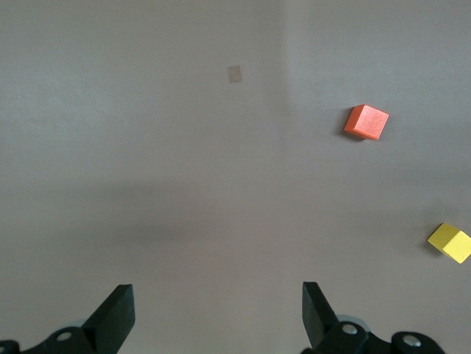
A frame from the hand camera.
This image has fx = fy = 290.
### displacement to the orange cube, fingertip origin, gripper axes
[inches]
9.2 inches to the right; 5.3 inches up; 13.6 inches forward

